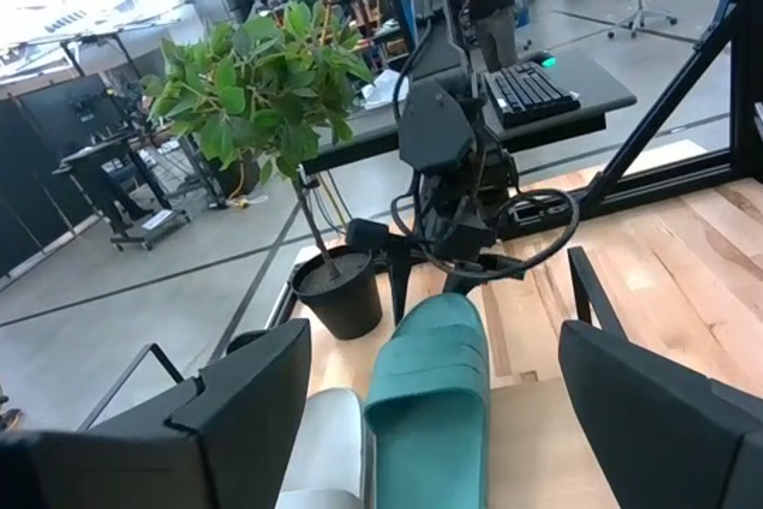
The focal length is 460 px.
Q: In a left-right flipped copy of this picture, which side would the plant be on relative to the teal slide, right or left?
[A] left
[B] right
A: [B]
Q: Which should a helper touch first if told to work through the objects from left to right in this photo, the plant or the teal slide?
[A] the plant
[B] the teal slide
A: [A]
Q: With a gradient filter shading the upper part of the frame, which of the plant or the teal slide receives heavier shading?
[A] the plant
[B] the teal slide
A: [A]
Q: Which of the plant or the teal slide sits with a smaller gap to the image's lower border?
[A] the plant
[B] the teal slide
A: [B]
